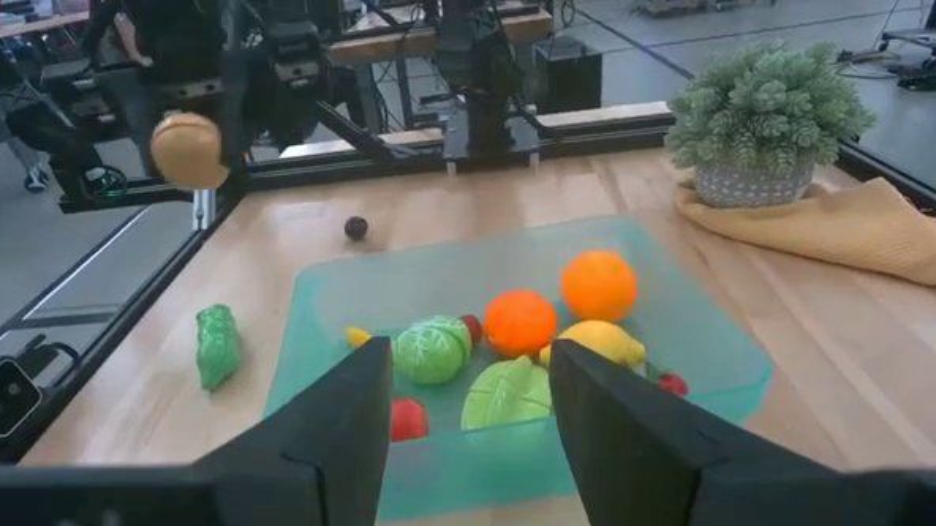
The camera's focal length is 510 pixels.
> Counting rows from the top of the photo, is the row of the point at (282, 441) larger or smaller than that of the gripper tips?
Larger
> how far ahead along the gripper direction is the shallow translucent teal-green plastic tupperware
11.1 centimetres
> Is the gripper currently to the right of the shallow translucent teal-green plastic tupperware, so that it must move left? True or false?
False
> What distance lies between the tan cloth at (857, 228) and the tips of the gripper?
44.0 centimetres
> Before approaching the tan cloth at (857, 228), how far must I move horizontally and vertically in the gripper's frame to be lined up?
32.6 centimetres right and 4.6 centimetres down
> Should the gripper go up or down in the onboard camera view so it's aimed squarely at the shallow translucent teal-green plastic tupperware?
Down
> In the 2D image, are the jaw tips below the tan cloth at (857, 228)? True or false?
True
